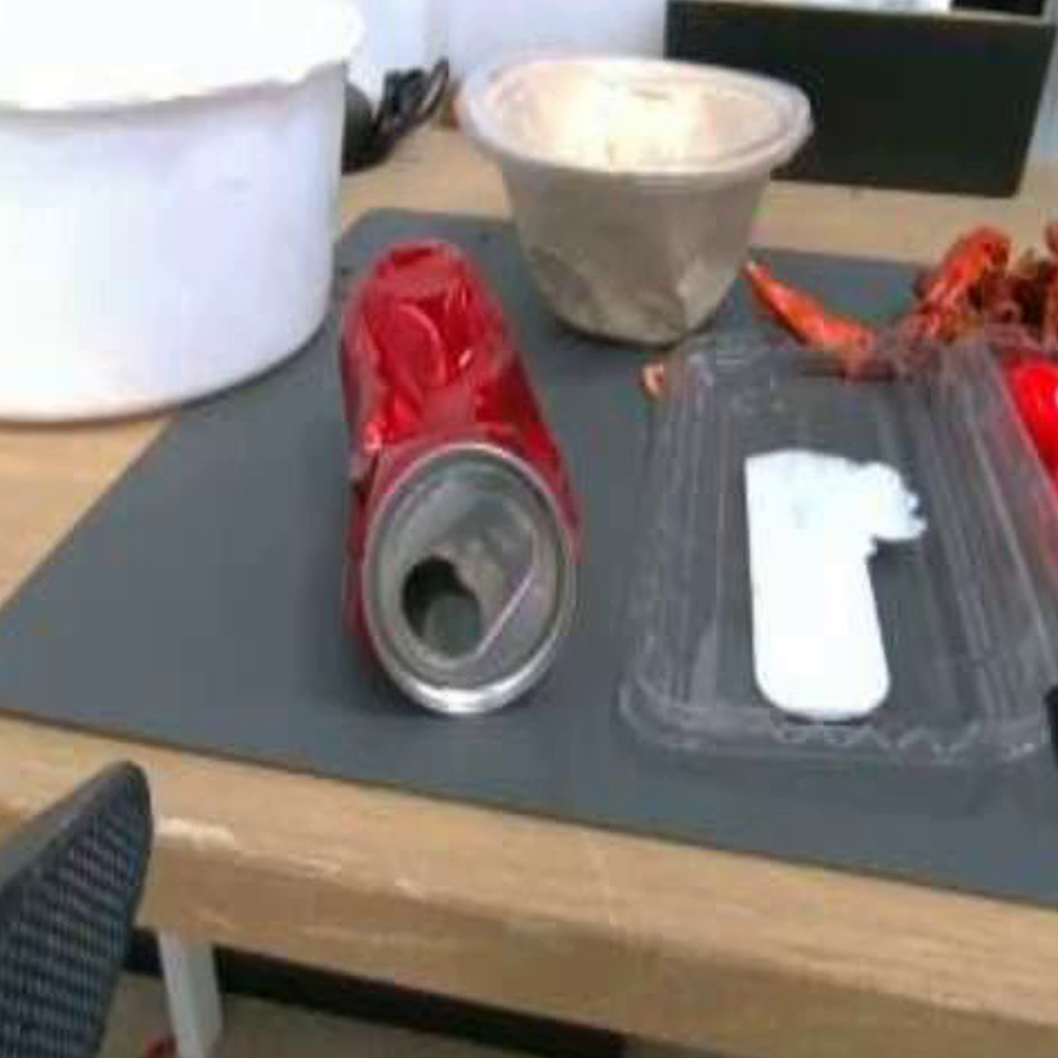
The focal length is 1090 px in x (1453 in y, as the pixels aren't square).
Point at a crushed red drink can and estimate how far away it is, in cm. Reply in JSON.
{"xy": [460, 527], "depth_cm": 26.6}
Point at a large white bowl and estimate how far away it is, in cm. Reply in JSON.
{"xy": [74, 215], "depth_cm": 35.9}
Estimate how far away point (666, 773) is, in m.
0.264
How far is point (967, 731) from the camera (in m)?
0.250
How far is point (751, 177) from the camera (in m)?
0.402
